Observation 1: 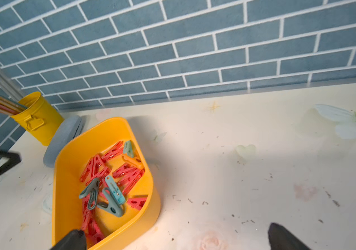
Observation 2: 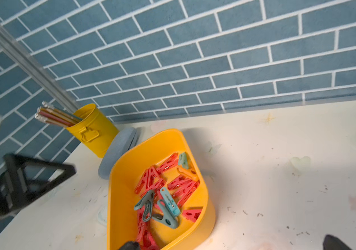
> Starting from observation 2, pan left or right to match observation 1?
Right.
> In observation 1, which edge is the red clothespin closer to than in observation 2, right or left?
Left.
